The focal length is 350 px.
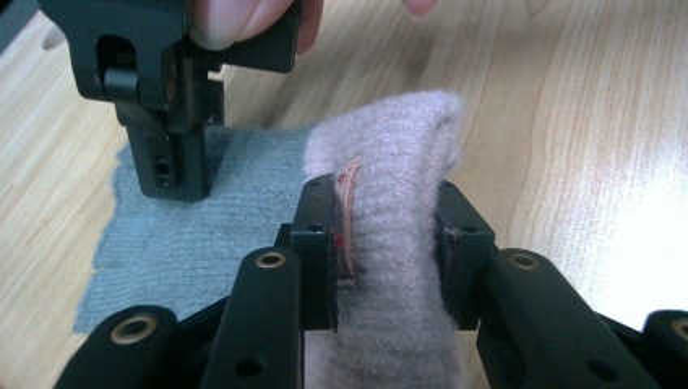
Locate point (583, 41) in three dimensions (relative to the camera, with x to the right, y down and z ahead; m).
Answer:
(0.089, -0.057, 0.129)

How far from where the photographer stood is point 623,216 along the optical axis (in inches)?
3.97

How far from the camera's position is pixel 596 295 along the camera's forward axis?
0.10 m

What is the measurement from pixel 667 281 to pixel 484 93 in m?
0.08

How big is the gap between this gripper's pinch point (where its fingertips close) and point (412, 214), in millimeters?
31

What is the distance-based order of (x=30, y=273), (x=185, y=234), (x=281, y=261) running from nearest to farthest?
(x=281, y=261)
(x=185, y=234)
(x=30, y=273)

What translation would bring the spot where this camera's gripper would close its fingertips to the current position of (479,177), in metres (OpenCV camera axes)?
(0.037, -0.013, 0.008)

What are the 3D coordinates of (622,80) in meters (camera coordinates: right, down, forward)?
(0.094, -0.039, 0.118)

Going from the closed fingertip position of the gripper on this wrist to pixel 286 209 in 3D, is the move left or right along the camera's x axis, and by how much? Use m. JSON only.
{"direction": "left", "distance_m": 0.029}

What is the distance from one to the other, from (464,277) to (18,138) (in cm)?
33.3

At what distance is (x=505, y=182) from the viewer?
0.386ft

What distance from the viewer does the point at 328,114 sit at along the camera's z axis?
0.16 meters

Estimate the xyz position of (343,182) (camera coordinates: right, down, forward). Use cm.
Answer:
(0.0, -0.3, 9.7)

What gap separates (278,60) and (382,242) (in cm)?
6.3

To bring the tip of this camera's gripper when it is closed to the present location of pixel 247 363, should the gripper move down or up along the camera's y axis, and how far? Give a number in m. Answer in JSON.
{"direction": "down", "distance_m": 0.016}

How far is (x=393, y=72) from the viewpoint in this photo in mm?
156

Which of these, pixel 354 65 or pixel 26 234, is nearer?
pixel 354 65

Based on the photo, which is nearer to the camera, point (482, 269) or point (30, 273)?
point (482, 269)

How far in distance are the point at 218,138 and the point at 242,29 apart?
0.07 m

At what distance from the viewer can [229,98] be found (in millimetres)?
190

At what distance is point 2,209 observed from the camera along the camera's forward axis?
0.23 meters

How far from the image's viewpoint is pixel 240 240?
120mm

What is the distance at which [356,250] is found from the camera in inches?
3.47

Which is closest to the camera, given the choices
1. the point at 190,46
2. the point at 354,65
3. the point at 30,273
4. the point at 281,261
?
the point at 281,261

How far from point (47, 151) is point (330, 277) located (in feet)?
0.85

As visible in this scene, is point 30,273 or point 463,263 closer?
point 463,263

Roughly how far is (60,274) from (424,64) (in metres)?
0.21
